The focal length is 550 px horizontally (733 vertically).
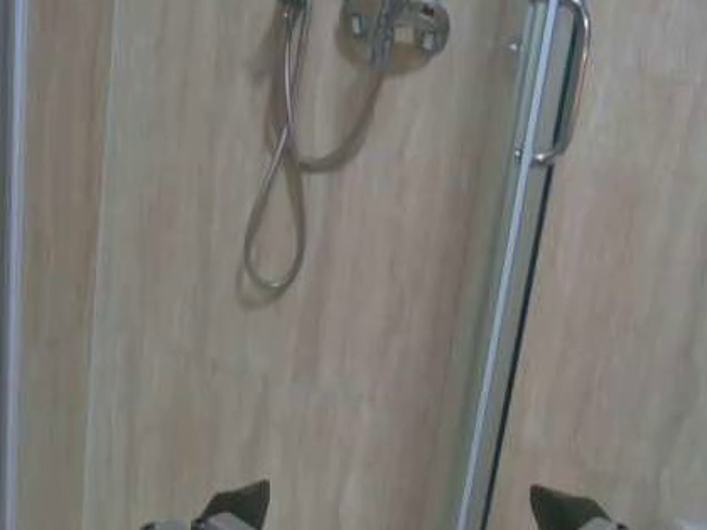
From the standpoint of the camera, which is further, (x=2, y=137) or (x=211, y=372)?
(x=211, y=372)

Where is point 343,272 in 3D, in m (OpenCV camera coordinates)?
(-0.018, 0.013, 1.132)

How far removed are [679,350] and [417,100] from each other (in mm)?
639

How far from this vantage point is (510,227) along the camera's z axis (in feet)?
2.21

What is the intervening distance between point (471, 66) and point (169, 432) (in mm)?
855

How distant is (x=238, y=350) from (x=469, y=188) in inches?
21.32

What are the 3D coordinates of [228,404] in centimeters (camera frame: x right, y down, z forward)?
(-26.6, 22.5, 117.6)

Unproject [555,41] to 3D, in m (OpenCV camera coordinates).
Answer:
(0.249, -0.205, 0.677)

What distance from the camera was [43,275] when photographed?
1064mm

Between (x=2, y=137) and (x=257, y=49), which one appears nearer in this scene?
(x=2, y=137)

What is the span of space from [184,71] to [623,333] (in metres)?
0.97

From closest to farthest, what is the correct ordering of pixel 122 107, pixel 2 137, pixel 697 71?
pixel 2 137 < pixel 697 71 < pixel 122 107

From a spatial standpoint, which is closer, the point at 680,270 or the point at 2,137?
the point at 2,137

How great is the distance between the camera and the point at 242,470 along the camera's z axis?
117.8 centimetres

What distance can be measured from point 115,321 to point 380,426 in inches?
23.48

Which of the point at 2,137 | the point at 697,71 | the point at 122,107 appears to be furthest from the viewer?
the point at 122,107

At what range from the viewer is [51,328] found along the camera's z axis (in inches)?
43.15

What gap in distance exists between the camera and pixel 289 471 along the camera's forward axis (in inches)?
45.87

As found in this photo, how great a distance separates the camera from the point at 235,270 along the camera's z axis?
3.809 feet

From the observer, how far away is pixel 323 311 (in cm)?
114.1

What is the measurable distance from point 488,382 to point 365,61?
1.982ft

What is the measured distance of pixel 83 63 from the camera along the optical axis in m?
1.11

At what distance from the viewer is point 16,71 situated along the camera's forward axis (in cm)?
39.3
